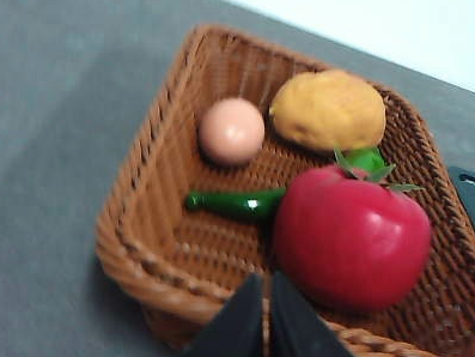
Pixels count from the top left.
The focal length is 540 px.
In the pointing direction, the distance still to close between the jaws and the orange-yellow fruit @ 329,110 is twenty-seven centimetres.
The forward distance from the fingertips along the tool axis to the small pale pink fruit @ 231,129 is twenty-two centimetres.
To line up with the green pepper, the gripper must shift left.
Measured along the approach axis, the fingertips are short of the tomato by twelve centimetres.
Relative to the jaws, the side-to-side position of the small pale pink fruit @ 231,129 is two centimetres left.
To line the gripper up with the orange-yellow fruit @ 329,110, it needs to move four centimetres right.
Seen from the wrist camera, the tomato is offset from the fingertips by four centimetres right.
